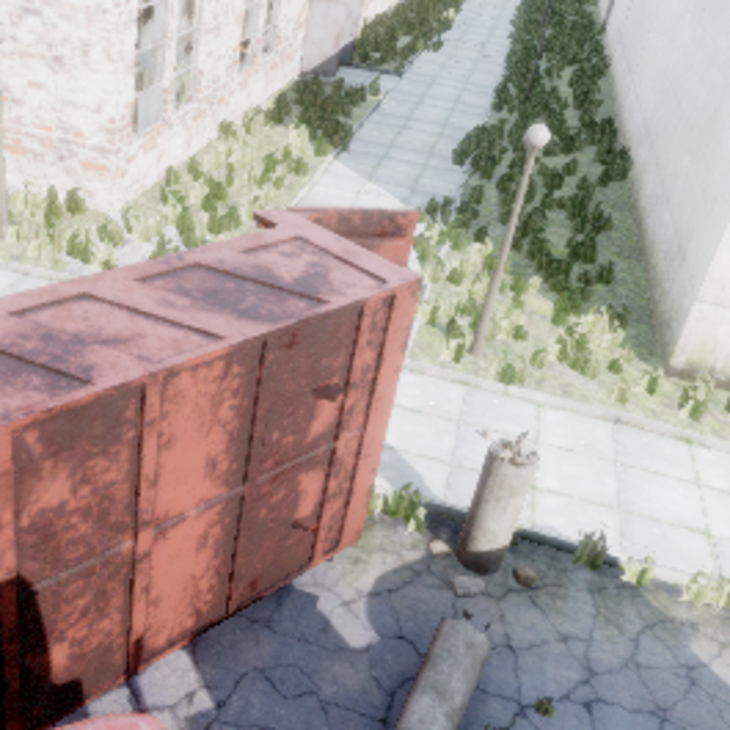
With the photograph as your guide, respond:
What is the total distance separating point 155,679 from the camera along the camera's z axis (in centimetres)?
744

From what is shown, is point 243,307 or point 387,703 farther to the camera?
point 387,703

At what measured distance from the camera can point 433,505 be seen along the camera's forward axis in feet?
33.2

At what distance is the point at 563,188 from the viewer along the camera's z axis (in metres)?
21.7

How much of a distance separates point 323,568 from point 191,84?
13.4 meters

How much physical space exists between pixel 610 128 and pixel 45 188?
676 inches

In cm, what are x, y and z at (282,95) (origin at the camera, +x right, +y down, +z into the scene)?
(-236, -725, 2378)

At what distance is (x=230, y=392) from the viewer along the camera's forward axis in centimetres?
665

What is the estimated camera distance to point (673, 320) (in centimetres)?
1452

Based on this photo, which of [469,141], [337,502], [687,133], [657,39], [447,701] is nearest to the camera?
[447,701]

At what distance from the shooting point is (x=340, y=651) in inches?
321

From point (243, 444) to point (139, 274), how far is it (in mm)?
1639

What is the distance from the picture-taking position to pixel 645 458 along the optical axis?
1205 cm

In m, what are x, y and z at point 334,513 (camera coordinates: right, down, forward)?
(-0.35, 1.50, 8.85)

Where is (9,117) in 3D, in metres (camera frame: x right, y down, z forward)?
(-6.53, -4.52, 15.41)

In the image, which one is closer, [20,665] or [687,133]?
[20,665]

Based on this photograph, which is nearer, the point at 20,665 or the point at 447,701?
the point at 20,665

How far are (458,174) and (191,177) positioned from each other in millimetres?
6556

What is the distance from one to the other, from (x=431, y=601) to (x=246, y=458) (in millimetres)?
2871

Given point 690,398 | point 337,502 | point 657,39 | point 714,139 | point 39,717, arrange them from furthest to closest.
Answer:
1. point 657,39
2. point 714,139
3. point 690,398
4. point 337,502
5. point 39,717

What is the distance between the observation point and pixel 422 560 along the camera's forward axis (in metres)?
9.46

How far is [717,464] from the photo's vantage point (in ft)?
40.2

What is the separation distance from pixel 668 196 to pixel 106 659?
1424cm
